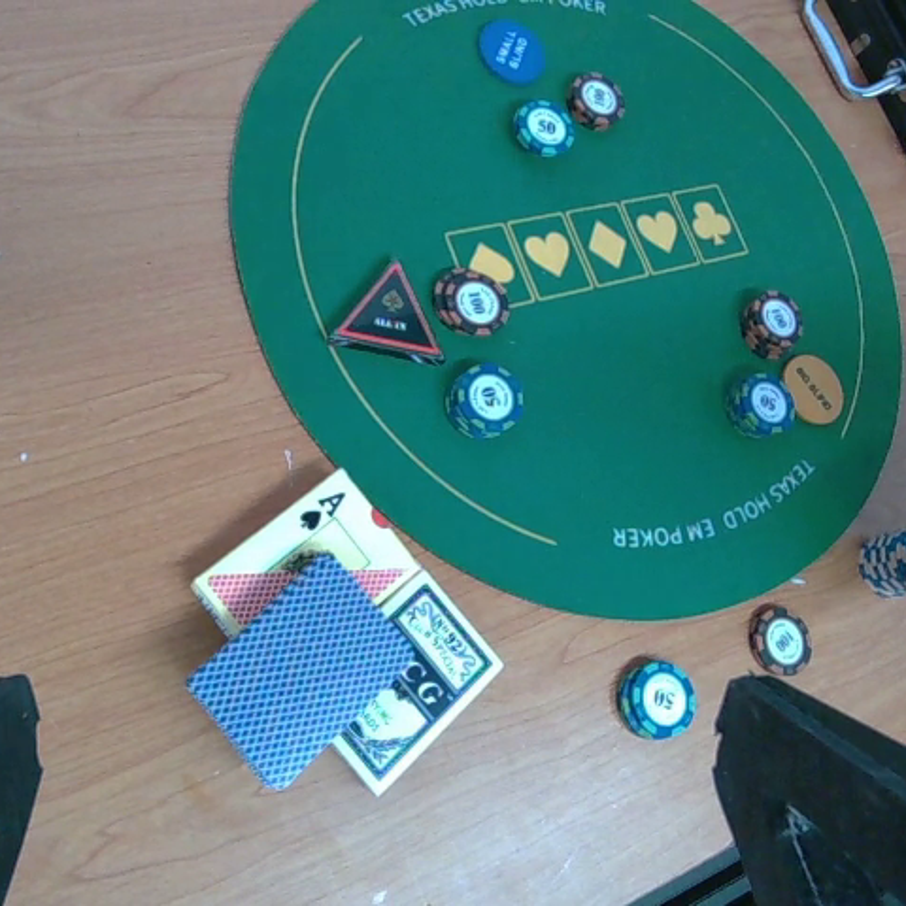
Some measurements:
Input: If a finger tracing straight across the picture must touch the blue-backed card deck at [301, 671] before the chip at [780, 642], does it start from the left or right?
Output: left
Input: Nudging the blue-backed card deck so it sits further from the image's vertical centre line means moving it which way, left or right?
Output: left
